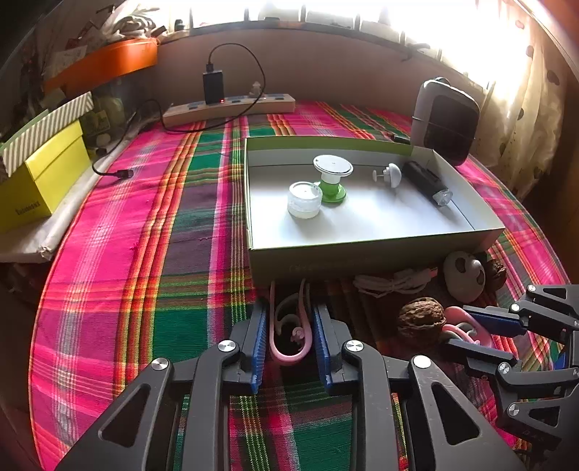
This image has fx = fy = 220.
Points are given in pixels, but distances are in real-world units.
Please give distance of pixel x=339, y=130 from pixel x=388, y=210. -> about 20.4 centimeters
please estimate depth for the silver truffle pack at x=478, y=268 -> I don't see a silver truffle pack.
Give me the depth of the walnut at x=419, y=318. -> about 10.2 centimeters
